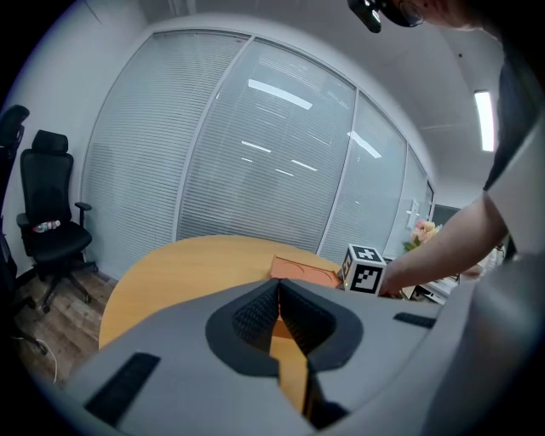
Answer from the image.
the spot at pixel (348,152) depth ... 91.5 cm
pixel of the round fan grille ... not in this picture
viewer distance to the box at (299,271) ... 41.1 cm
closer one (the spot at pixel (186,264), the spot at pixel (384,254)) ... the spot at pixel (186,264)
